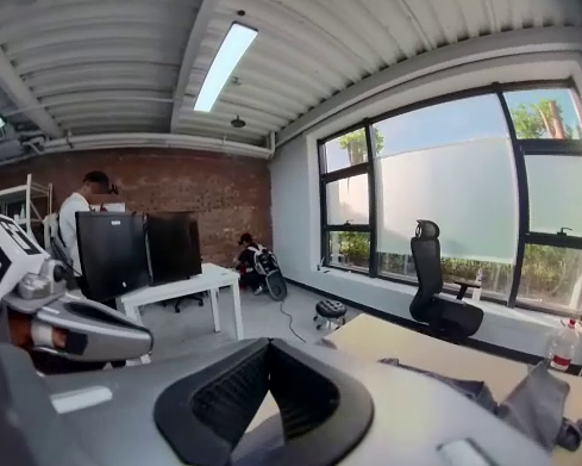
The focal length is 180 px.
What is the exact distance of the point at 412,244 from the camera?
125.4 centimetres

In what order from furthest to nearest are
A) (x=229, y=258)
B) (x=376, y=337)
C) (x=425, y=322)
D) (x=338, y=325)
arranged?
(x=229, y=258) → (x=338, y=325) → (x=425, y=322) → (x=376, y=337)

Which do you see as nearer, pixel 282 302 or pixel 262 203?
pixel 282 302

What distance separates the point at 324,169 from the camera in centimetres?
284.2

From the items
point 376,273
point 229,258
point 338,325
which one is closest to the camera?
point 338,325

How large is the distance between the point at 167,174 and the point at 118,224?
7.018 feet

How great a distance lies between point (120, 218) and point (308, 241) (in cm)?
238.4

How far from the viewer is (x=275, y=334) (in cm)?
161.5

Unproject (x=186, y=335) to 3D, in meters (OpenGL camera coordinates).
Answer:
(-1.058, -1.031, -1.459)

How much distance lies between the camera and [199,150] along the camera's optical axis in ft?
8.73

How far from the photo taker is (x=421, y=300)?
1164 mm

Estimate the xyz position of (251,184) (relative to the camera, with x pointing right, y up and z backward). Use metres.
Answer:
(-0.721, 0.921, -3.263)

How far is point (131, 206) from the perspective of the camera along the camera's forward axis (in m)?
2.06

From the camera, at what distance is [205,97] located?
4.832 feet

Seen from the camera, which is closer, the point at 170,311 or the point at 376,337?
the point at 376,337

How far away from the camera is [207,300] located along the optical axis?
7.571ft

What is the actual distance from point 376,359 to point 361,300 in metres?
1.87

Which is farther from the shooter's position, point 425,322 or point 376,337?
point 425,322

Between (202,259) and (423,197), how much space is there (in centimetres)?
320.6

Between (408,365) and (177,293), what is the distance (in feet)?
3.82

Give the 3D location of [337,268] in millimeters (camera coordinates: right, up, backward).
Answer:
(725, -545, -2713)

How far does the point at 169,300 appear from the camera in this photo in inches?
85.88

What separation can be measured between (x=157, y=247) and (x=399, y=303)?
2.24m
